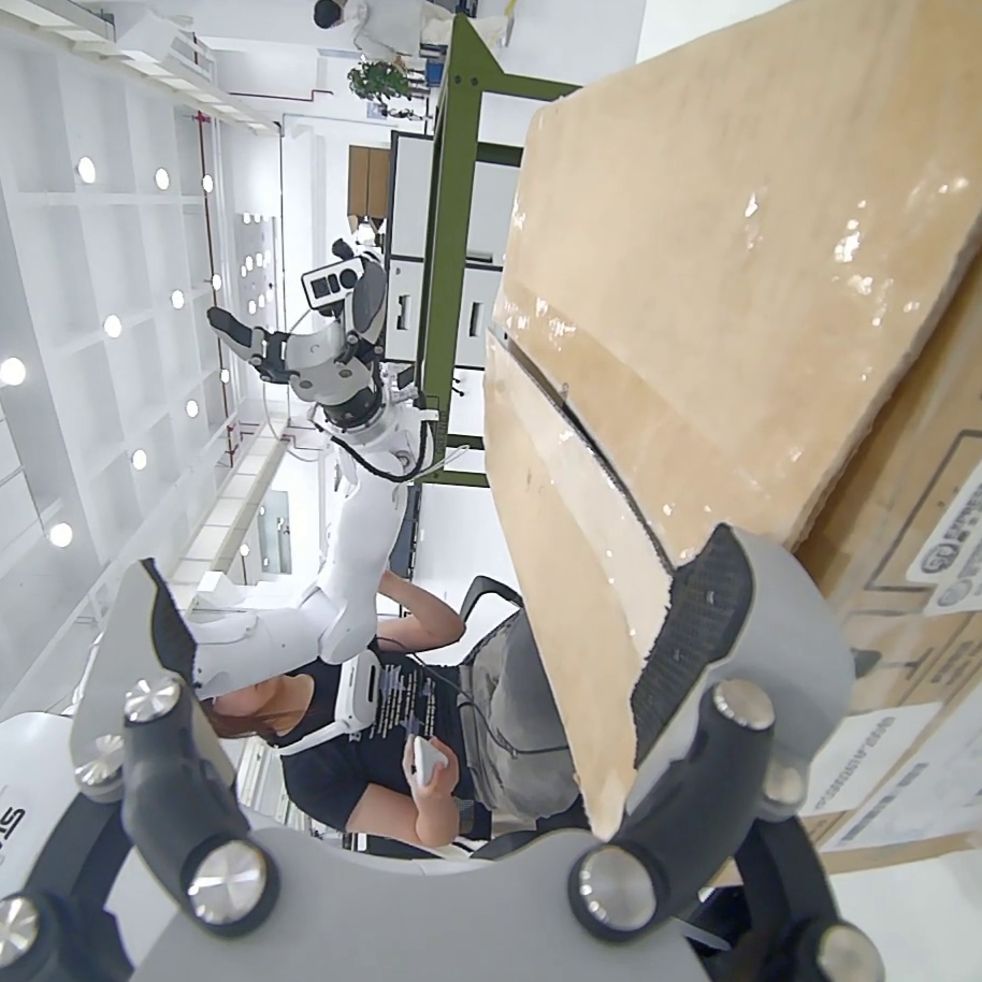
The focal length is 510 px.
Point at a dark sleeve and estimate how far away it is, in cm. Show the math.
Pixel: (325, 783)
Edges: (284, 761), (360, 799)
Size in the image = √((360 − 284)² + (799 − 761)²) = 85 px
Actual size ≈ 15.0 cm
Distance from the camera = focal length × actual size ÷ size in the image = 510 × 15.0 ÷ 85 = 90.0 cm
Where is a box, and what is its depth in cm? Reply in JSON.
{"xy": [811, 338], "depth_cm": 8.4}
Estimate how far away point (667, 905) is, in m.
0.052
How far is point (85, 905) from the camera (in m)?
0.062
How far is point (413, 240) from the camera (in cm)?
166.9
